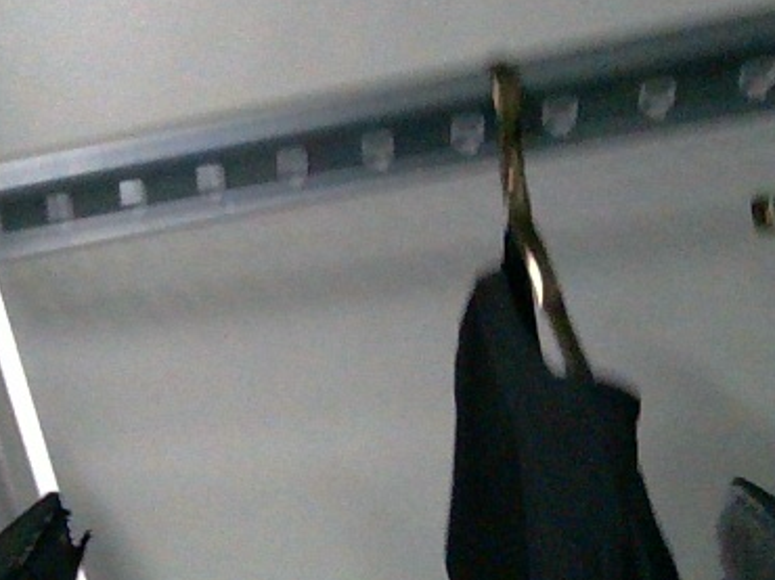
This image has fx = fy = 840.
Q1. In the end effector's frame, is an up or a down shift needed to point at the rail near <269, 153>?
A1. Down.

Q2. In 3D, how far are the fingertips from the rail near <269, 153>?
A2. ~41.6 cm.

